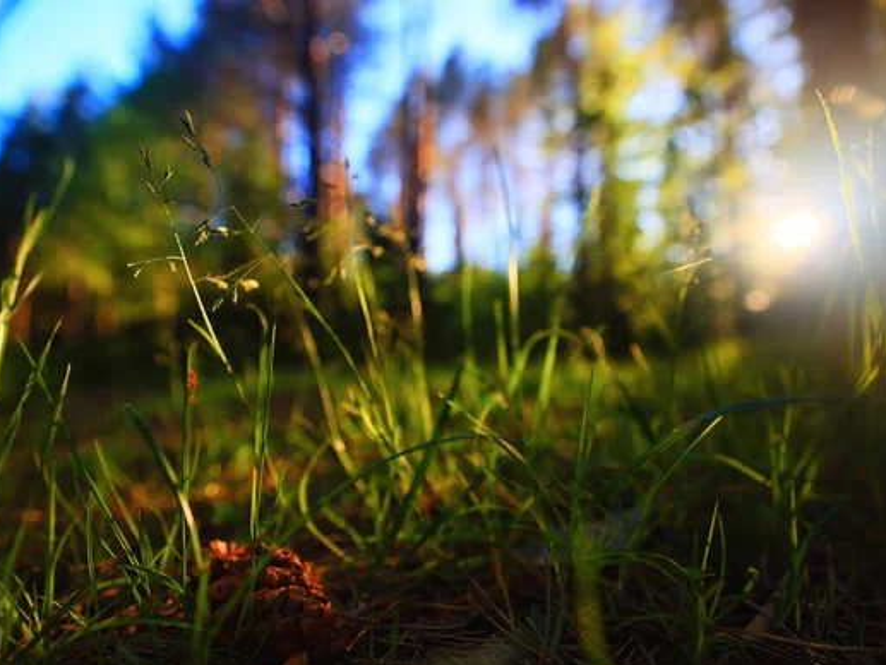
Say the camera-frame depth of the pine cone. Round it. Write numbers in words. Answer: twenty centimetres
